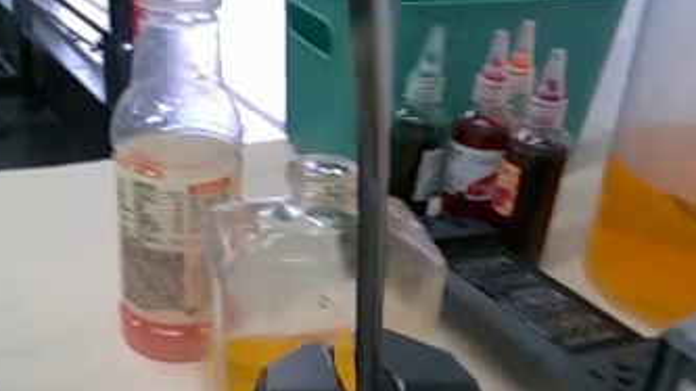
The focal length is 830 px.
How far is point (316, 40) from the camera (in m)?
0.602
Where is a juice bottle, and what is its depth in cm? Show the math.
Location: (483, 128)
Opposite edges: (463, 215), (501, 29)
Apparent size = sqrt((501 - 463)^2 + (215 - 29)^2) = 190 px
Real size ≈ 11.5 cm
Distance from the camera = focal length * real size / apparent size = 830 * 11.5 / 190 = 50.2 cm
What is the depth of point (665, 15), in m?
0.449
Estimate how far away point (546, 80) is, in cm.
48.1
